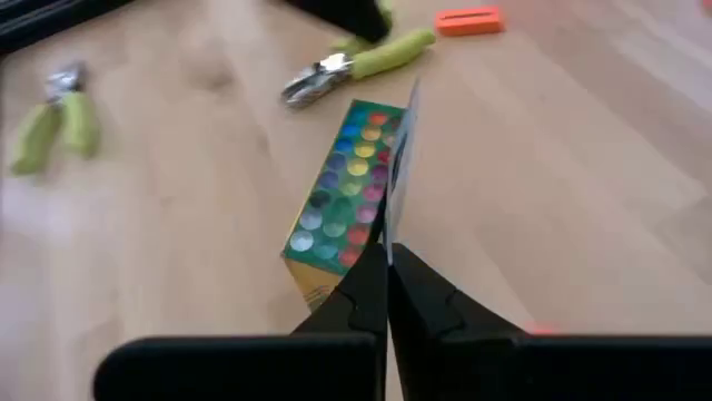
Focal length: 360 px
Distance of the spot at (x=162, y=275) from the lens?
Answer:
25.2 cm
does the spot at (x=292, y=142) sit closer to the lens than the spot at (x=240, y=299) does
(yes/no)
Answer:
No
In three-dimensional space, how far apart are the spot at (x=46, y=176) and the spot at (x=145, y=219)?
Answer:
12.1 cm
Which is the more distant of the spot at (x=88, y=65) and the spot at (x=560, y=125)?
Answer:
The spot at (x=88, y=65)
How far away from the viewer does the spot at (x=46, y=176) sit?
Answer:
31.4 cm
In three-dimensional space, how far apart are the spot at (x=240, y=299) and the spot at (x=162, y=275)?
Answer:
6.3 cm
